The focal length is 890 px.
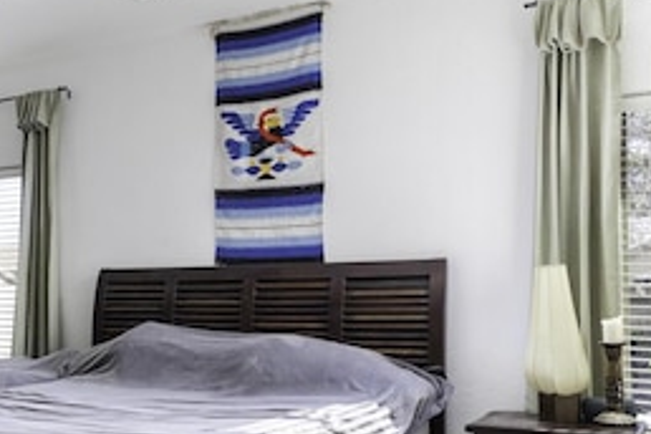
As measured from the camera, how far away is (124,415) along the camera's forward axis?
3.18m

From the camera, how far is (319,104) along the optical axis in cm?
488

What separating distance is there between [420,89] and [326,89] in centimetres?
49

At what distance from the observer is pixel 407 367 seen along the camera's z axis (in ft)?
14.0

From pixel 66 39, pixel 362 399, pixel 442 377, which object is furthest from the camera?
pixel 66 39

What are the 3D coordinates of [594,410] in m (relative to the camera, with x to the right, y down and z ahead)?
(1.08, 0.81, 3.93)

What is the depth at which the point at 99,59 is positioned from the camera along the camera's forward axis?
547cm

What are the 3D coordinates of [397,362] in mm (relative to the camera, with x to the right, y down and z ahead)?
(327, 693, 4347)

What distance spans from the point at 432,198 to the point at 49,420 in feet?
7.68

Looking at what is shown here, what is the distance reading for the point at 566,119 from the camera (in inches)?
169

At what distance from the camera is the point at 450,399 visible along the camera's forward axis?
445cm

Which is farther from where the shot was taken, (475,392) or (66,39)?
(66,39)

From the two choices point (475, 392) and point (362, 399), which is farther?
point (475, 392)

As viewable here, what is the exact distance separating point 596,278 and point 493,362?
1.97 ft

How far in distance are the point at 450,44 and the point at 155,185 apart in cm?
180

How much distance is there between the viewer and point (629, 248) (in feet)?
14.3

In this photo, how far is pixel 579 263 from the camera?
13.8 ft

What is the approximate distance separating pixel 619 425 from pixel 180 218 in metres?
2.55

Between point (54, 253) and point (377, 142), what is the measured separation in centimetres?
208

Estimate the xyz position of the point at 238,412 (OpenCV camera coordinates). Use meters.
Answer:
(-0.32, 0.73, 3.29)

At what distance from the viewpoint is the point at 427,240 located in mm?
4611

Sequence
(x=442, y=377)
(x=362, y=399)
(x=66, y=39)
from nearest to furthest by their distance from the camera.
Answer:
(x=362, y=399) → (x=442, y=377) → (x=66, y=39)

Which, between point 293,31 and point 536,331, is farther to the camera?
point 293,31
